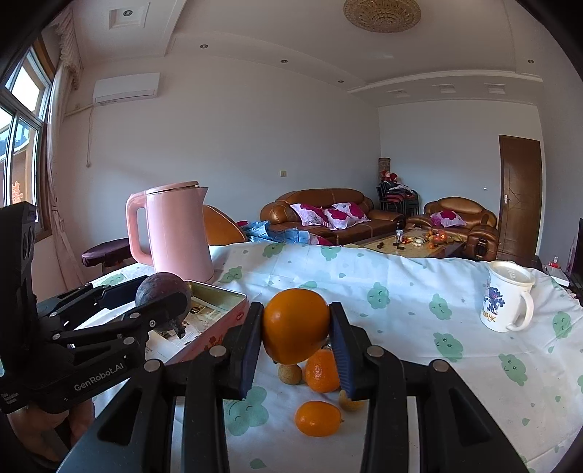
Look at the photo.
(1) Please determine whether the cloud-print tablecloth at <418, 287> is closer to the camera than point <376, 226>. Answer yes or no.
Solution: Yes.
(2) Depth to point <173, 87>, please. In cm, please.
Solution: 183.4 centimetres.
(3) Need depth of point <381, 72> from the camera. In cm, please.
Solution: 258.8 centimetres.
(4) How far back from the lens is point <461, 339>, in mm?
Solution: 242 millimetres.
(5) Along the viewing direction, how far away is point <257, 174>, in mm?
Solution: 2784 millimetres.
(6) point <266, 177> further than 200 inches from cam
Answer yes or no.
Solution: No.
